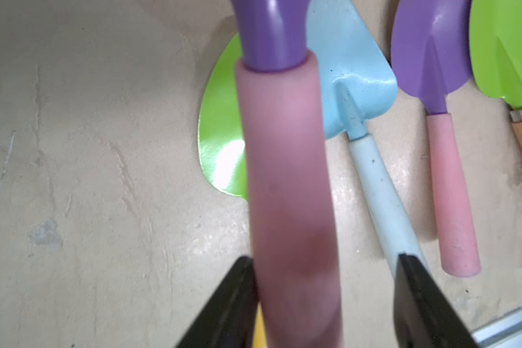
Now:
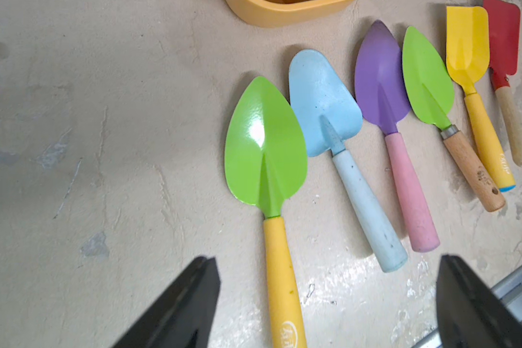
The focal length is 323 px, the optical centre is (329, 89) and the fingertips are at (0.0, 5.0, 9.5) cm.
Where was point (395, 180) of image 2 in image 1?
[433, 177]
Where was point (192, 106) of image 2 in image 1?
[155, 65]
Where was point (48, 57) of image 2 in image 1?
out of view
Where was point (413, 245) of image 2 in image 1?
[444, 265]
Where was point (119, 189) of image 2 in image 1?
[66, 171]
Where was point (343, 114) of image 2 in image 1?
[369, 84]
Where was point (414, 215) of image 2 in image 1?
[451, 231]
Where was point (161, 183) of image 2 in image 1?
[119, 165]
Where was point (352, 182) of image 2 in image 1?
[371, 182]
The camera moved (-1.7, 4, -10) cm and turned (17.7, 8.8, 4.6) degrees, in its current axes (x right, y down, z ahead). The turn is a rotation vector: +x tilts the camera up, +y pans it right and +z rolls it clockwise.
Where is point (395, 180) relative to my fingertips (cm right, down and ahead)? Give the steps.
Match in image 1: (433, 177)
Lens distortion: small
With the camera's turn undone = (433, 177) rotated by (-17.7, -8.8, -4.6) degrees = (402, 283)
Parallax in y = 283 - 180 = 103 px
Pixels from centre = 283 - 89 = 194 px
Depth = (focal length · move down - pixels from centre · move ahead) / parallax = (323 · 4 - 194 · (-10)) / 103 = (1292 - (-1940)) / 103 = 3232 / 103 = 31.4 cm
Right of the camera ≈ 6.5 cm
Down from the camera ≈ 8.4 cm
Offset = (right, down, depth) - fingertips = (6.5, 8.4, 31.4) - (0.0, 5.0, 9.5) = (6.5, 3.4, 21.9) cm
Would closing now pinch that exact spot? no
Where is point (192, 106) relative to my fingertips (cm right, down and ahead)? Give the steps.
Match in image 1: (155, 65)
Lens distortion: small
With the camera's turn undone = (155, 65) rotated by (-17.7, -8.8, -4.6) degrees = (79, 188)
Parallax in x = 79 - 192 = -113 px
Pixels from centre = 79 - 329 = -250 px
Depth = (focal length · move right - pixels from centre · move ahead) / parallax = (323 · (-1.7) - (-250) · (-10)) / (-113) = (-549.1 - 2500) / (-113) = -3049.1 / (-113) = 27.0 cm
Right of the camera = (x - centre x) · depth / focal length = (192 - 329) · 27.0 / 323 = -11.5 cm
Down from the camera = (y - centre y) · depth / focal length = (106 - 89) · 27.0 / 323 = 1.4 cm
Offset = (right, down, depth) - fingertips = (-11.5, 1.4, 27.0) - (0.0, 5.0, 9.5) = (-11.5, -3.6, 17.5) cm
Would closing now pinch that exact spot? no
